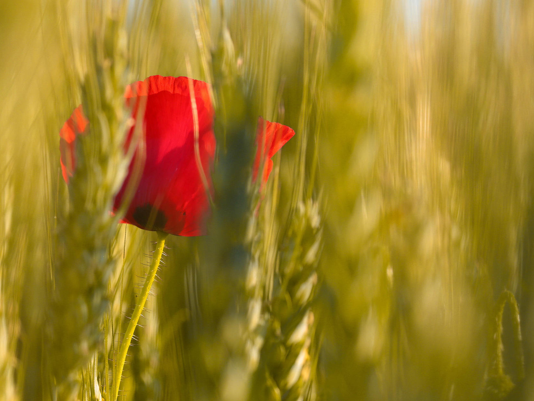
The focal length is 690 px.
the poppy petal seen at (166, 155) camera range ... 20.0 cm
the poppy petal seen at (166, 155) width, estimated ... 4.5 cm
